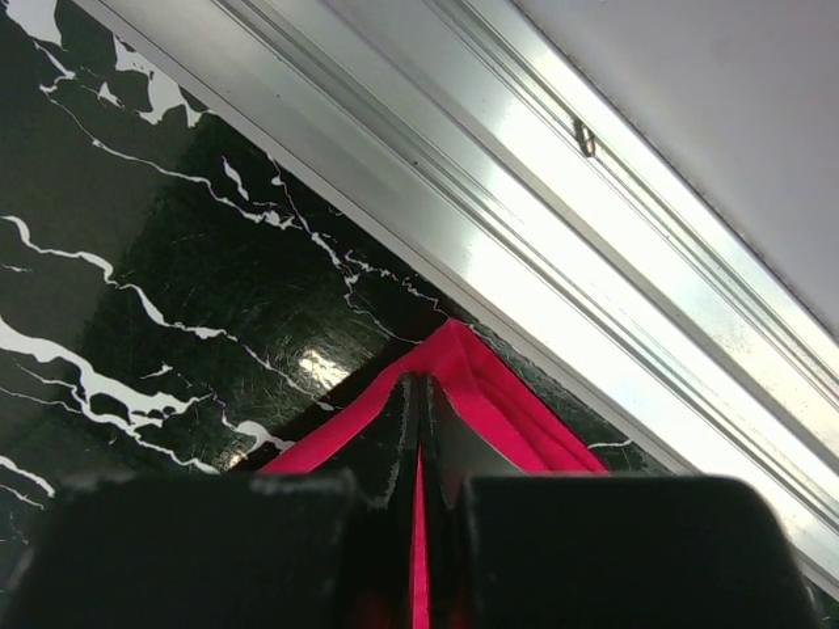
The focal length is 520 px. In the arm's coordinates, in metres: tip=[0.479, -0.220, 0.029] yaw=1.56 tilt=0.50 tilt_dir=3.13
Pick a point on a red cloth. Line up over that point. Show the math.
Red cloth: at (488, 396)
Where the gripper would land: (419, 366)
Gap right in the image ≈ 0.022 m
Gap up in the image ≈ -0.009 m
Image right, in the arm's axes = (cos(yaw), sin(yaw)) = (cos(1.56), sin(1.56)) = (0.011, 1.000)
Image up, in the arm's axes = (-sin(yaw), cos(yaw)) = (-1.000, 0.011)
Move = gap right × image right + gap up × image up = 0.022 × (0.011, 1.000) + (-0.009) × (-1.000, 0.011) = (0.009, 0.022) m
Target = tip + move = (0.479, -0.220) + (0.009, 0.022) = (0.488, -0.198) m
Length of the move = √(0.009² + 0.022²) = 0.024 m
Lined up to begin with (within 0.02 m)? 0.024 ≥ 0.02, so no
